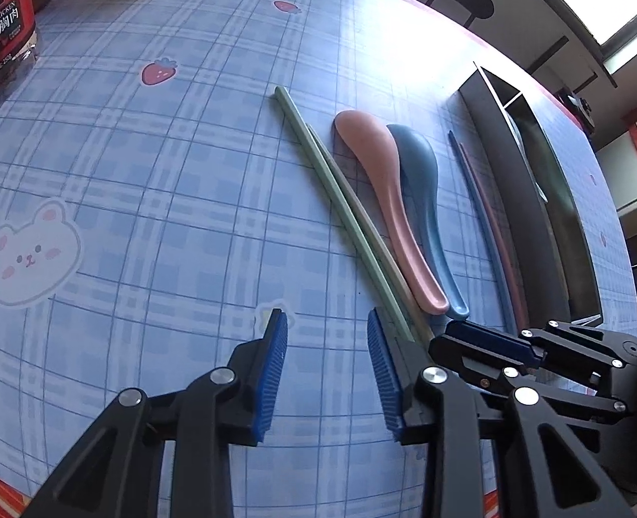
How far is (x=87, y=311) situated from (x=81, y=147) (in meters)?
0.093

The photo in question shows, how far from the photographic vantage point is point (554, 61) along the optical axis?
93.4 cm

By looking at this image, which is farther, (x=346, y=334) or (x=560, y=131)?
(x=560, y=131)

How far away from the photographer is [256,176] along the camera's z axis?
16.3 centimetres

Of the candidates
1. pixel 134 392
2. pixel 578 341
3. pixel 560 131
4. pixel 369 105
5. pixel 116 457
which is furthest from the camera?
pixel 560 131

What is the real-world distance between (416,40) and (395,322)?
0.332 metres

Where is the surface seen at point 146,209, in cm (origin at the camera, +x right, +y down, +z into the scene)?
(-8.6, -2.4, 13.6)

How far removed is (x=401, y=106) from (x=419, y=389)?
226mm

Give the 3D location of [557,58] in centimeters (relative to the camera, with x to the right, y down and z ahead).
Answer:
(115.6, -95.5, 91.1)

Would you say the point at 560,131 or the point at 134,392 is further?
the point at 560,131

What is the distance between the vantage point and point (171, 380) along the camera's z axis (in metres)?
0.118

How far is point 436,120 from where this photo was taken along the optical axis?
24.1 cm

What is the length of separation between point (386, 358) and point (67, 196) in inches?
6.58

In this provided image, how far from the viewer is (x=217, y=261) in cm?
14.2

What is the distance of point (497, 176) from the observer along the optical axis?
0.243 meters

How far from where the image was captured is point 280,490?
11.7cm

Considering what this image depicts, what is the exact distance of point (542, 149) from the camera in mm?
260

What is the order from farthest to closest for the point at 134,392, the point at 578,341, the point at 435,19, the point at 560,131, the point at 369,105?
the point at 560,131 → the point at 435,19 → the point at 369,105 → the point at 578,341 → the point at 134,392

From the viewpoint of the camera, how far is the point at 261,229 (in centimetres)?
15.4

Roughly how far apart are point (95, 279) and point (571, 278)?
37.6cm

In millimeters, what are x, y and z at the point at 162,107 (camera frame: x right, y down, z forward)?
(-96, -90, 154)

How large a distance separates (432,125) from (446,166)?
43 millimetres

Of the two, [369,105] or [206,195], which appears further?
[369,105]
